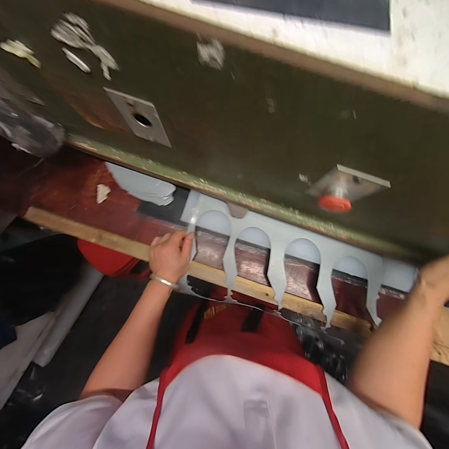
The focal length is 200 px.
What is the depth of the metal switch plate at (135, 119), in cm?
27.1
